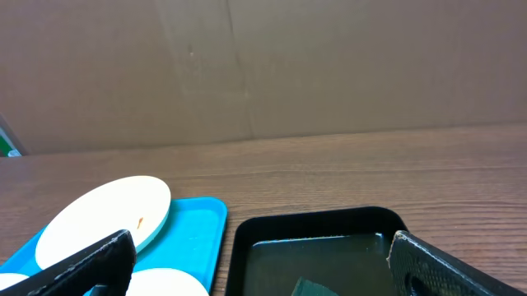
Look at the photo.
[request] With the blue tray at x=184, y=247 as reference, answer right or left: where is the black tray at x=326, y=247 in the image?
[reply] right
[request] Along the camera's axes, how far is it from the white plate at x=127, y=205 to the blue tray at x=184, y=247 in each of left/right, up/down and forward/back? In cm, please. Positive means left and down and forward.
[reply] [-11.8, +3.8, -8.2]
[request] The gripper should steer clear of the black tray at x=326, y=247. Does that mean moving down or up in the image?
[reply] up
